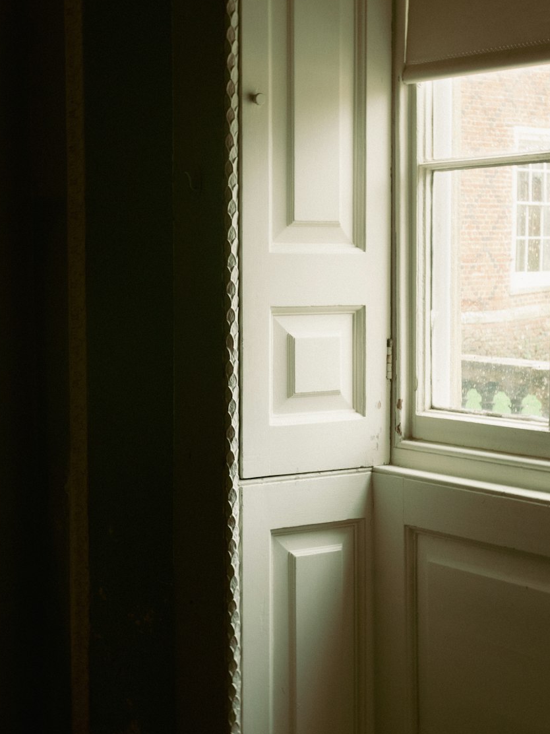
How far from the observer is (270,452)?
2018mm

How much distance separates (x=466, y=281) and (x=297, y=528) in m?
0.63

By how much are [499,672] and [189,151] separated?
124 centimetres

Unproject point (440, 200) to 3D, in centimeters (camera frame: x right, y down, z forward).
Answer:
(36, -36, 210)

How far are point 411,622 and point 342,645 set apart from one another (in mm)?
165

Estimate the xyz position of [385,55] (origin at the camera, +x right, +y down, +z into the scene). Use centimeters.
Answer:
(24, -66, 209)

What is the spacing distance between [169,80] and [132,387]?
0.69 metres

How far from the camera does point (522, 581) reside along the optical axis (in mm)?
1888

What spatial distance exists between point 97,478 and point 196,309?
57 cm

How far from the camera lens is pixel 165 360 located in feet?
7.19

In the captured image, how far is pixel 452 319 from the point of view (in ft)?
6.88

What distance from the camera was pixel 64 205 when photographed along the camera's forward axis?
2.42m

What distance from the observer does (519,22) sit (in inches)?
72.6

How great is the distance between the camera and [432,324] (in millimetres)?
2130

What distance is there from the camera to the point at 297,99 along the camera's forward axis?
6.59ft

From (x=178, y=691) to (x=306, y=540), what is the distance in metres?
0.46

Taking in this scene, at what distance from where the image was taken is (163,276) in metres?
2.18

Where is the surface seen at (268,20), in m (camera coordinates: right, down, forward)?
(-0.01, -0.70, 1.97)
